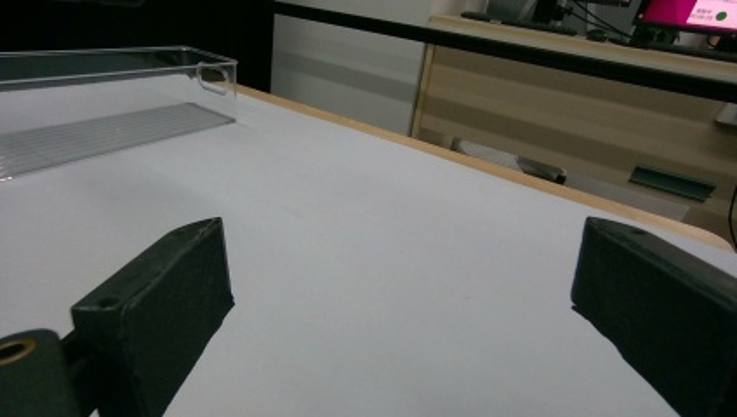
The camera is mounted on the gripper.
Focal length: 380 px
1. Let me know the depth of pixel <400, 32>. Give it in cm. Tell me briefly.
114.9 centimeters from the camera.
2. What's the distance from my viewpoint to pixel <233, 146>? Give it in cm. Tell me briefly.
It's roughly 41.3 centimeters from the lens.
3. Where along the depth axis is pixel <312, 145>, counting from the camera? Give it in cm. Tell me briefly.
About 44.4 centimeters from the camera.
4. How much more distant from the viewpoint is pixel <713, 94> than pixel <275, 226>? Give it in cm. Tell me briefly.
Something like 55.4 centimeters.
